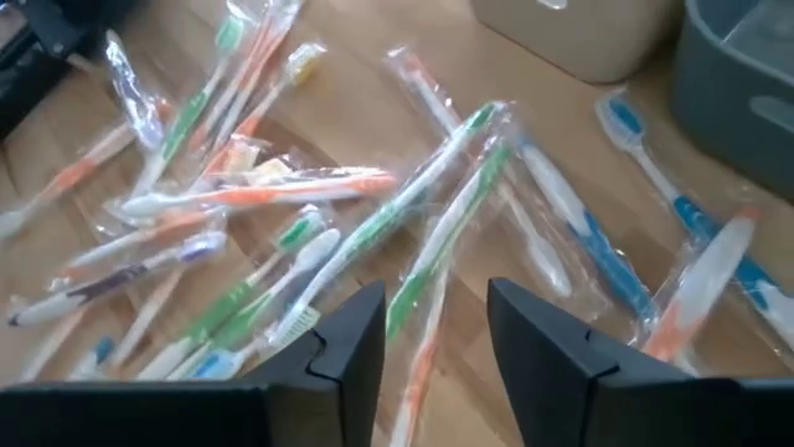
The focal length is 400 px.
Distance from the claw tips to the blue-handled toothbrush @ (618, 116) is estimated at 6.4 in.
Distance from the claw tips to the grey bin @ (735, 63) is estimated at 5.4 in.
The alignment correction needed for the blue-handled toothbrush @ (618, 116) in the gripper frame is 4.0 in to the right and 1.4 in up.
